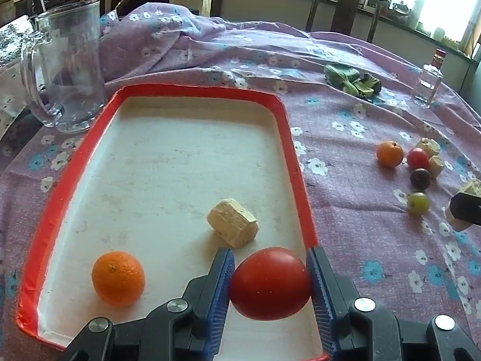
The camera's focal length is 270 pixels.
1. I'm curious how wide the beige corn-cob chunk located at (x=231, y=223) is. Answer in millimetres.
Maybe 29 millimetres.
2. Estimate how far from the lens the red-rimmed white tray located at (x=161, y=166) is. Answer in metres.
Roughly 0.250 metres from the viewpoint.
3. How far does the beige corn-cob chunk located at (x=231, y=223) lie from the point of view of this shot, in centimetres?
Approximately 19.2 centimetres.
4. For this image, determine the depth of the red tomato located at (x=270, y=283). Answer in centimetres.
The camera is 9.8 centimetres from the red tomato located at (x=270, y=283).
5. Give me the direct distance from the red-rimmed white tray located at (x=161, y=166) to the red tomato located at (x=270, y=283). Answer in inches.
Just about 7.6 inches.
